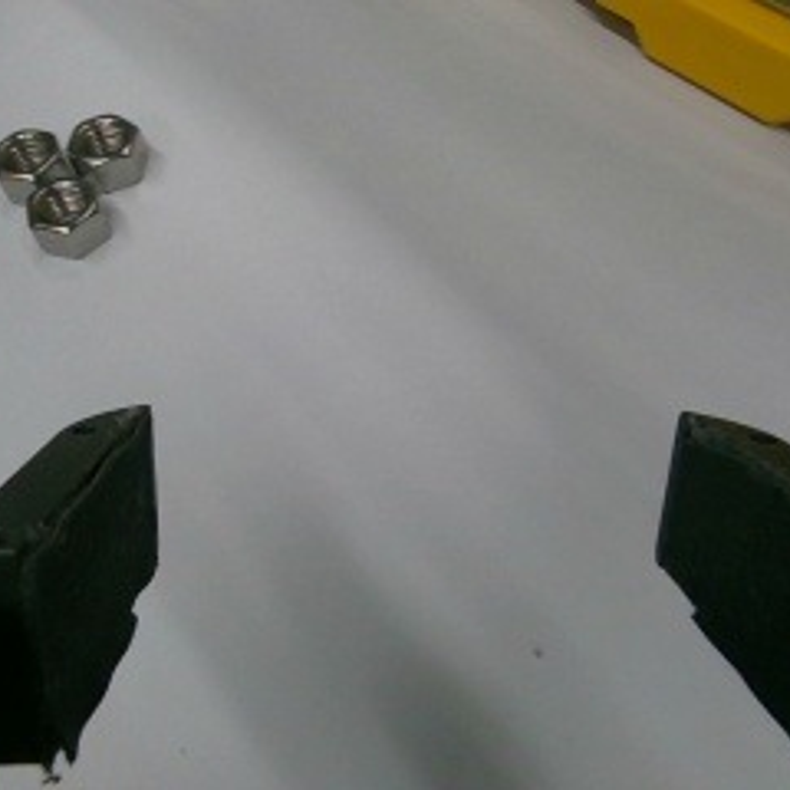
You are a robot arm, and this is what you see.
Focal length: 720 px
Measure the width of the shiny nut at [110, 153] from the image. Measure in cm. 2.3cm.
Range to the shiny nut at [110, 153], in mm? 219mm.
